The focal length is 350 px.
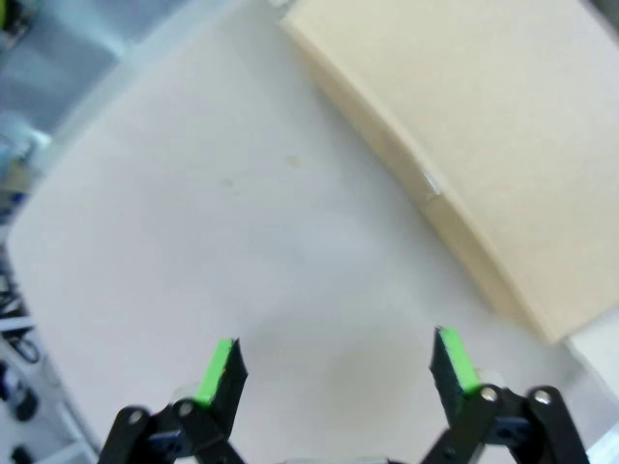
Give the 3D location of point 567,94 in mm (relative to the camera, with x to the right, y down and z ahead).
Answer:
(132, -82, 138)

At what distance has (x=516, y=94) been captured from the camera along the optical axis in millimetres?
145

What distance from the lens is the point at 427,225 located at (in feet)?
0.880

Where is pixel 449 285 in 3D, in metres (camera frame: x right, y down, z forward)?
(0.106, 0.029, 0.265)

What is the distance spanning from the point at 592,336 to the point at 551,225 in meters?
0.067

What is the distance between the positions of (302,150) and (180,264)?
147 millimetres

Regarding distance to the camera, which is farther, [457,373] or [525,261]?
[525,261]

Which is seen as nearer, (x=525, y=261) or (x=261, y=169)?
(x=525, y=261)

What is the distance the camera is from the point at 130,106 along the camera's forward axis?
1.016ft

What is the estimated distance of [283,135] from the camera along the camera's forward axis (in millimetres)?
285

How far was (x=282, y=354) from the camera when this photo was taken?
28.2cm

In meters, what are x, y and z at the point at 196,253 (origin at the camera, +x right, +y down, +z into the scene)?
(-0.105, 0.004, 0.294)

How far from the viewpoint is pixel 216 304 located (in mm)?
291

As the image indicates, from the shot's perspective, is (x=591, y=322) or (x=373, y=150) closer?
(x=591, y=322)

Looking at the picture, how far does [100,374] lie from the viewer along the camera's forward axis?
311 millimetres

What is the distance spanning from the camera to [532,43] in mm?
140

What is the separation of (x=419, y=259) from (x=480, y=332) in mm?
80

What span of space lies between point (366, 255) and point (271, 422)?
0.555ft

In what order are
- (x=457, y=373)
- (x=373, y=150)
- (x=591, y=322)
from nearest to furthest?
(x=457, y=373), (x=591, y=322), (x=373, y=150)

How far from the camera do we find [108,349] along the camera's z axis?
1.013 ft

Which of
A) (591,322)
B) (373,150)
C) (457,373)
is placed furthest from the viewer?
(373,150)

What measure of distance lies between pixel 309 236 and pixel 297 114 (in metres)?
0.106

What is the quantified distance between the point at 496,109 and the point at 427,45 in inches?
1.95
